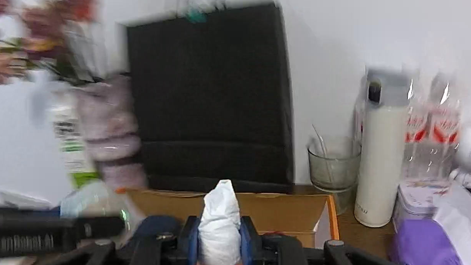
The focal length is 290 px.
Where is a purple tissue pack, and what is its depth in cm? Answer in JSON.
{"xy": [437, 247], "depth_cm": 23.0}
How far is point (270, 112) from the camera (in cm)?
37.8
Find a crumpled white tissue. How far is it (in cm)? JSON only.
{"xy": [220, 234], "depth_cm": 11.6}
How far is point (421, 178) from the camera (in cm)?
36.6
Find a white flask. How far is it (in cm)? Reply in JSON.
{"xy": [378, 162], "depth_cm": 34.1}
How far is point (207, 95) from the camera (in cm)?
40.5
